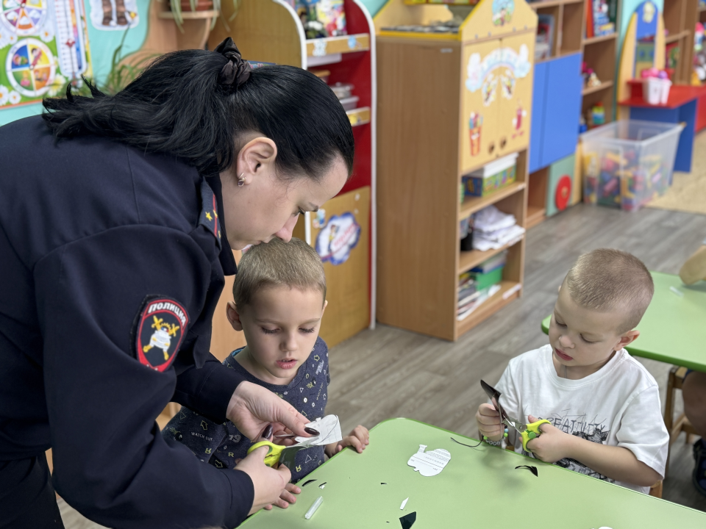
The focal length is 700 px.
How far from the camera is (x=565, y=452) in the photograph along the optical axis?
4.26 feet

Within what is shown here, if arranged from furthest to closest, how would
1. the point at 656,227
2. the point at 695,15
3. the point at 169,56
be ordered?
the point at 695,15
the point at 656,227
the point at 169,56

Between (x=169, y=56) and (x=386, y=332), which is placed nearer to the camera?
(x=169, y=56)

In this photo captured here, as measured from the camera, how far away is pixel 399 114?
10.2ft

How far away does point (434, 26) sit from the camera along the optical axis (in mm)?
3070

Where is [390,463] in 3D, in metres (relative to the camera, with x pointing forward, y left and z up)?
(1.27, -0.07, -0.36)

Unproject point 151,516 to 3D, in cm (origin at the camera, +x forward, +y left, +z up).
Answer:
(79, 23, -29)

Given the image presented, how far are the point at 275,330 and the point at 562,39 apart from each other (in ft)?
13.5

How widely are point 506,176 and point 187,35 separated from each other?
1732 millimetres

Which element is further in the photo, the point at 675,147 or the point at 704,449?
the point at 675,147

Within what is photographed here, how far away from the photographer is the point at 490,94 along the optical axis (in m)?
3.15

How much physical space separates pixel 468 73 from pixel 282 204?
2189 mm

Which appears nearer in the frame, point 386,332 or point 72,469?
point 72,469

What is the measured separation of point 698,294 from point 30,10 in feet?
7.20

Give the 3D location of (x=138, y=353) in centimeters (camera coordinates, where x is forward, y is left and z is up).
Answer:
(75, 23, -9)

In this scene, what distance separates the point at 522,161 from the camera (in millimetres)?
3617

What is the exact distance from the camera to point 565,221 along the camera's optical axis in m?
4.91

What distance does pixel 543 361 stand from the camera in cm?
154

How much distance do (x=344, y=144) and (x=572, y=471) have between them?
710 mm

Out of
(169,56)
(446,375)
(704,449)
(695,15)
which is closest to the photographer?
(169,56)

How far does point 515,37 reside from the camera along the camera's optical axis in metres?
3.24

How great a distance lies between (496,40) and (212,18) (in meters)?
1.24

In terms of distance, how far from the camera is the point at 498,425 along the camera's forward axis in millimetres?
1311
